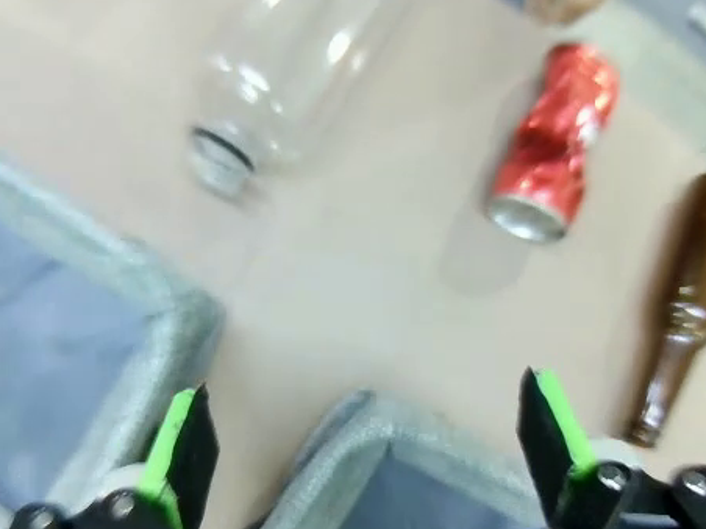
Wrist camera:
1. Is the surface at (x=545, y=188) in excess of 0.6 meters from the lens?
No.
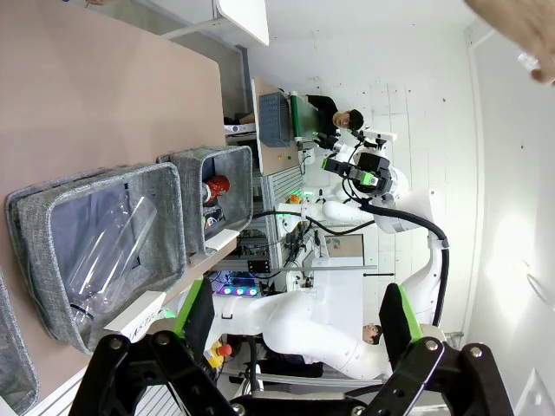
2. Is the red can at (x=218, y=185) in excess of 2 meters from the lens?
No.
